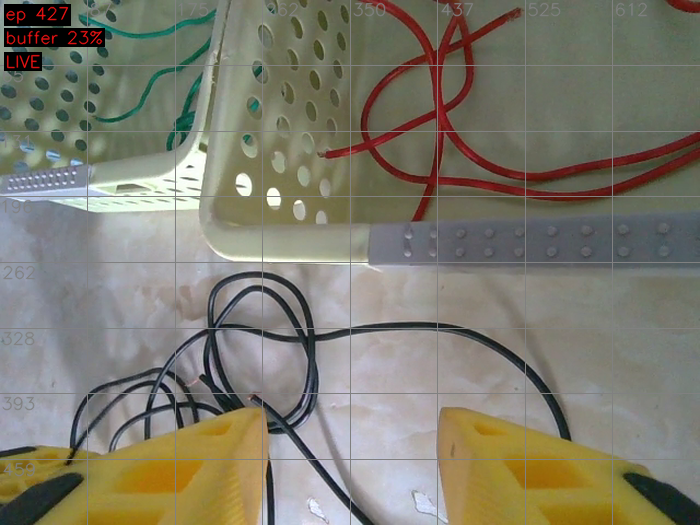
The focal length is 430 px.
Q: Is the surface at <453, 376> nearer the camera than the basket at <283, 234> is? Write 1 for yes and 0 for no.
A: 0
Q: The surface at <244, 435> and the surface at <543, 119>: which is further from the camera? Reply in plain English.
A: In this photo, of the surface at <244, 435> and the surface at <543, 119>, the more distant one is the surface at <543, 119>.
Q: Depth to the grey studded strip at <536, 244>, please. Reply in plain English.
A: The distance between the lens and the grey studded strip at <536, 244> is 90 millimeters.
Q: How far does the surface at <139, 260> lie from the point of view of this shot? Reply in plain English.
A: In camera coordinates, the surface at <139, 260> has a depth of 287 millimeters.
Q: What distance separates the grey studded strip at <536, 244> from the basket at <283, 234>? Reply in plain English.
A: Measured point to point, the grey studded strip at <536, 244> and the basket at <283, 234> are 67 millimeters apart.
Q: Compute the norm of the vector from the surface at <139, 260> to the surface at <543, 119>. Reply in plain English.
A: The surface at <139, 260> and the surface at <543, 119> sit about 253 millimeters from each other.
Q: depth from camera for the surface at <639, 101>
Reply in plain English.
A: From the lens, the surface at <639, 101> is about 157 millimeters away.
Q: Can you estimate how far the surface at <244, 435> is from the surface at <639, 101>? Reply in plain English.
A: The surface at <244, 435> lies at a distance from the surface at <639, 101> of about 175 millimeters.
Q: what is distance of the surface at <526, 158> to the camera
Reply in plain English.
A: Measured from the camera, the surface at <526, 158> is 174 millimeters away.
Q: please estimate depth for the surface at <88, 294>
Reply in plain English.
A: The surface at <88, 294> has a depth from the camera of 308 millimeters.
